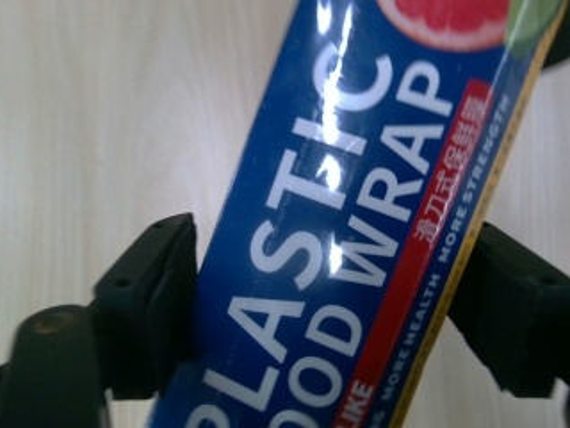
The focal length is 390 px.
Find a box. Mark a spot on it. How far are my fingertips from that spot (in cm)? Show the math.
Where the fingertips would meet: at (312, 239), depth ≈ 11.4 cm
Box: at (348, 222), depth ≈ 6.5 cm
Forward = object depth − fingertip depth = 6.5 − 11.4 = -4.9 cm
Right of the fingertips ≈ 0.2 cm
Down from the fingertips ≈ -0.6 cm
Total distance = √(forward² + right² + down²) = √((-4.9)² + 0.2² + (-0.6)²) = 4.9 cm
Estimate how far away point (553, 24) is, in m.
0.069
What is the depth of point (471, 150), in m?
0.066
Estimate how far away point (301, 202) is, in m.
0.067
